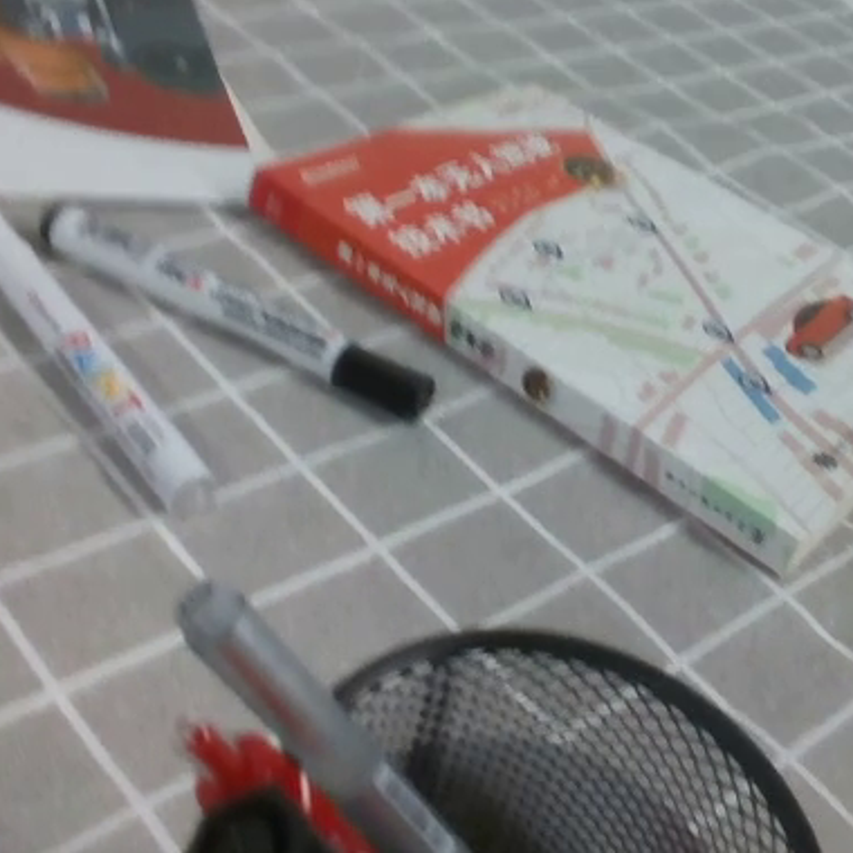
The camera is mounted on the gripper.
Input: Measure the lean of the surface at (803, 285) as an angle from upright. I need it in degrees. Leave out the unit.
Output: 89
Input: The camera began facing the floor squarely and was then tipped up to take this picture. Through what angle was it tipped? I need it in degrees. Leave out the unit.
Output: 52
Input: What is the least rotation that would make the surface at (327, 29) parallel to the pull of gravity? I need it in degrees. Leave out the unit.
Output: 90
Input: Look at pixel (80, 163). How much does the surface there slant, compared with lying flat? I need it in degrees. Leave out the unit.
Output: 1
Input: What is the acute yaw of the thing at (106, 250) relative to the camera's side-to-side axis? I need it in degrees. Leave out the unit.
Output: 27
